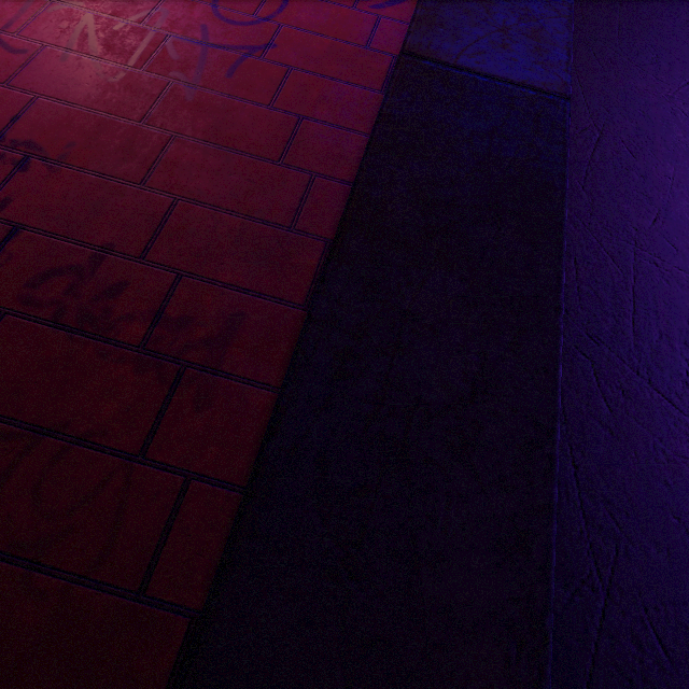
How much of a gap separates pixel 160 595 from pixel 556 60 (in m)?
4.09

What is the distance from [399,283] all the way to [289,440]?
3.04 ft

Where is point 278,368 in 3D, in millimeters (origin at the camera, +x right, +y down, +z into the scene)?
(-356, 130, 1853)

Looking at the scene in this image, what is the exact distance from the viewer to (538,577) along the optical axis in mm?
1327

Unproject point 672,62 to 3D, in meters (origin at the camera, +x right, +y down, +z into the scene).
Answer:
(4.59, -3.95, 4.83)

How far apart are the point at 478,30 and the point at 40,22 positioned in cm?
336

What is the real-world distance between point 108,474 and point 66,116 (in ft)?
7.91

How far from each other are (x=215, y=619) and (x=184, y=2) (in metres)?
4.30

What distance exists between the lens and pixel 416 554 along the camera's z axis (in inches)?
51.8

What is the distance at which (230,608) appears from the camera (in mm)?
1204

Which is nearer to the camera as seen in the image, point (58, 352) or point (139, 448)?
point (139, 448)

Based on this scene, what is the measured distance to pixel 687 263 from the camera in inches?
139

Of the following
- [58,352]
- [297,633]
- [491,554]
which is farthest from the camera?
[58,352]

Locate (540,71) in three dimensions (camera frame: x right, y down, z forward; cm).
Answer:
(142, -198, 249)

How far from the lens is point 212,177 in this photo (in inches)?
89.5

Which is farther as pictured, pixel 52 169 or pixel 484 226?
pixel 52 169

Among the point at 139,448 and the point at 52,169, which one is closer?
the point at 139,448

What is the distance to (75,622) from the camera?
4.58 ft

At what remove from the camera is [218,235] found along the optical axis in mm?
2117

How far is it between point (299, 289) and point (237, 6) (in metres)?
2.80

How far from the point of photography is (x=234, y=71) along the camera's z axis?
8.73 feet

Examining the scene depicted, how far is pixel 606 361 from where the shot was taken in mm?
3037

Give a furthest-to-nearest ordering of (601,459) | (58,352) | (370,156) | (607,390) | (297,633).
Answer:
1. (607,390)
2. (601,459)
3. (370,156)
4. (58,352)
5. (297,633)
